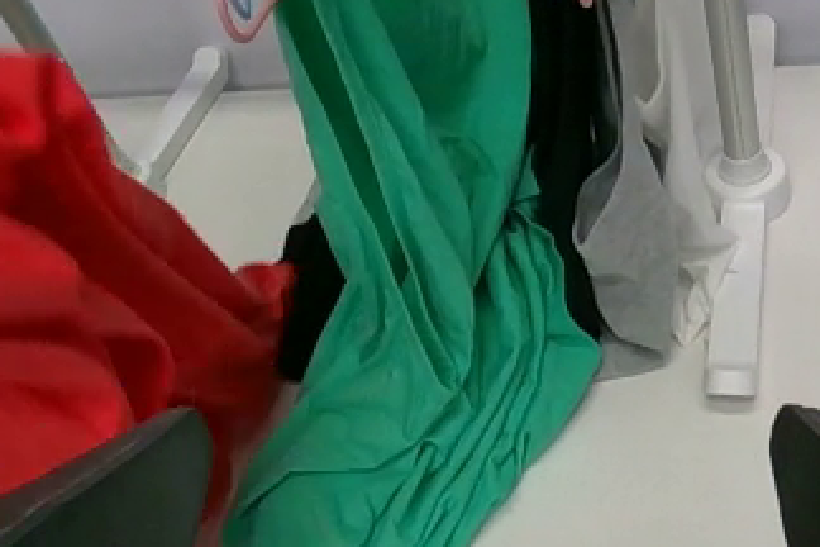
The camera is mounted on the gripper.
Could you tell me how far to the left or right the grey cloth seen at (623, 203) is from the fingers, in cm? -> 7.2 centimetres right
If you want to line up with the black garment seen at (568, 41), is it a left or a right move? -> right
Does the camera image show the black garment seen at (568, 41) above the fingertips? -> yes
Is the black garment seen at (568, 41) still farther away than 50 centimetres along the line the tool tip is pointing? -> no
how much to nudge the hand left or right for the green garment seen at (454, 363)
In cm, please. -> 2.2 centimetres left
